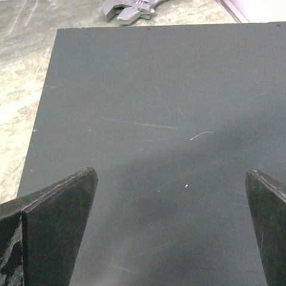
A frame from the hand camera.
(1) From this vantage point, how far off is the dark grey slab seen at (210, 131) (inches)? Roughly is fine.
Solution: It's about 8 inches away.
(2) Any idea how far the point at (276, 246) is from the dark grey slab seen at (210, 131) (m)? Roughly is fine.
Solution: The distance is about 0.12 metres.
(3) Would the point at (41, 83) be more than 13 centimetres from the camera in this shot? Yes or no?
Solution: Yes.
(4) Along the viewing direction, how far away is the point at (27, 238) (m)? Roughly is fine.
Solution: I'd estimate 0.09 metres.
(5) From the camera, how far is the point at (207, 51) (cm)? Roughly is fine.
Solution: Maybe 27 centimetres.
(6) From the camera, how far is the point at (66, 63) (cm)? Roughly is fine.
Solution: Maybe 27 centimetres.
